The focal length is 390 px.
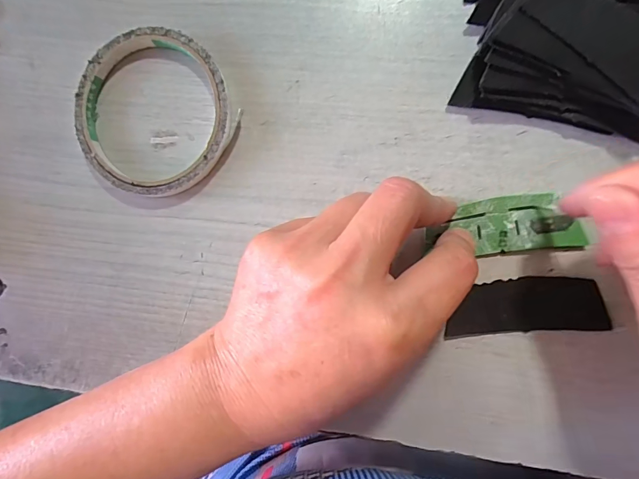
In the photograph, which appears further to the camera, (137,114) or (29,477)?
(137,114)

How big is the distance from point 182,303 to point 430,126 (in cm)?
16.5

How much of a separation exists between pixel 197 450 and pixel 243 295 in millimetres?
69

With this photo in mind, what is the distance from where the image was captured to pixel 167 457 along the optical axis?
6.49 inches

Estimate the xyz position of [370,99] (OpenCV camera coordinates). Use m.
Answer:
(0.026, -0.074, 0.209)

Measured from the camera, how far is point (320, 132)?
0.212 metres

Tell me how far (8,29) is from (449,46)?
25.0 cm

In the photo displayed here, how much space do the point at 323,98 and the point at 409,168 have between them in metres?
0.059

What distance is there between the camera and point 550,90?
0.193 m

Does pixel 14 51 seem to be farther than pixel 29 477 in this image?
Yes

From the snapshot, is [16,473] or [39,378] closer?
[16,473]

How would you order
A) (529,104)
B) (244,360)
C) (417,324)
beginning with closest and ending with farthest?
(417,324) < (244,360) < (529,104)

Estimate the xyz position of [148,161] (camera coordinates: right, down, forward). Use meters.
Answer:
(-0.098, -0.045, 0.217)

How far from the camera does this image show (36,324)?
0.721 feet

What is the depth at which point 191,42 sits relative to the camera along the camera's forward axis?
8.07 inches

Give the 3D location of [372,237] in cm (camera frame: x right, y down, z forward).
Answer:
(2.0, -0.1, 15.2)

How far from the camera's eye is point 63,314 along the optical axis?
21.9 cm

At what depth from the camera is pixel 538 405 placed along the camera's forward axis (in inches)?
8.14

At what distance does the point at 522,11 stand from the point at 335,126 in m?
0.096

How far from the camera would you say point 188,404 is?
16.7cm

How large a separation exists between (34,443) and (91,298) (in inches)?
3.00

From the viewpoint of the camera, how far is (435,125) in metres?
0.208

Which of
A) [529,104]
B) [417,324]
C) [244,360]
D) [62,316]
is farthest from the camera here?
[62,316]
